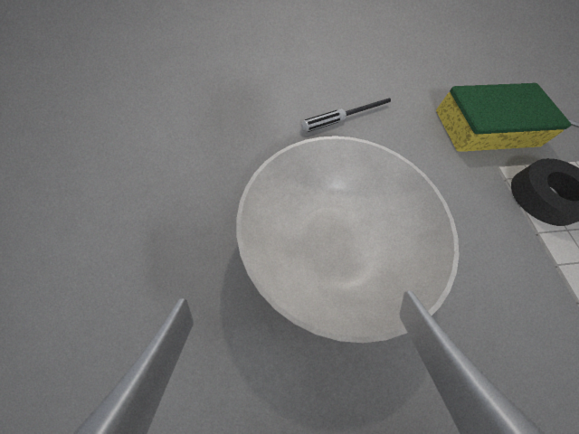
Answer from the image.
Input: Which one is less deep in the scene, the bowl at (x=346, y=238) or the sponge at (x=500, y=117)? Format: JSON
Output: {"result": "bowl"}
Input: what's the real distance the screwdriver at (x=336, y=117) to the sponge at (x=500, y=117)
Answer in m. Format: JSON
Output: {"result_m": 0.164}
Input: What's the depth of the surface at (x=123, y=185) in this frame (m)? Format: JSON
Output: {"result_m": 0.223}
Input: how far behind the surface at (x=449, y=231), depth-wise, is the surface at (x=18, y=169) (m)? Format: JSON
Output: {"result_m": 0.064}
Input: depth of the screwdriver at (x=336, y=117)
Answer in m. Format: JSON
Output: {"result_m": 0.257}
